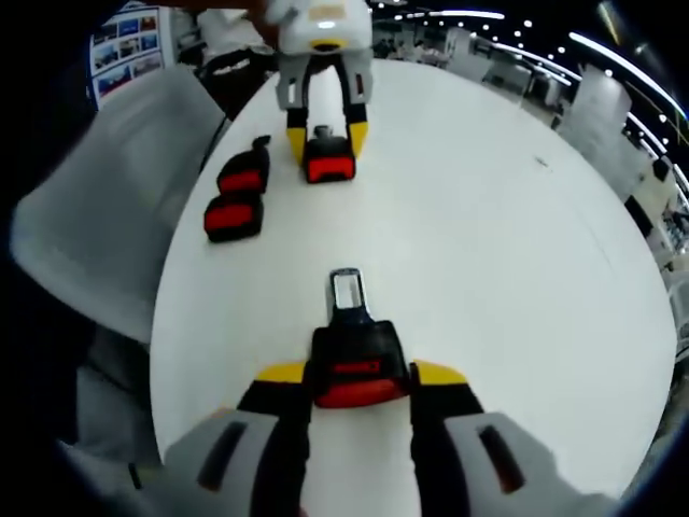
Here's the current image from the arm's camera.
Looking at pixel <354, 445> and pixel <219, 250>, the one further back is pixel <219, 250>.
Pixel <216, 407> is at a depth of 0.109 meters.
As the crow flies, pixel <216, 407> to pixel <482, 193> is 0.335 meters.
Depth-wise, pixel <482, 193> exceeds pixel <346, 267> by 0.065 meters.
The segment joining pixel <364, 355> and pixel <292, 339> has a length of 0.055 meters.
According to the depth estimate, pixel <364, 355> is 0.111 meters from the camera.
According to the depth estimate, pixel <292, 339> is 0.141 meters from the camera.
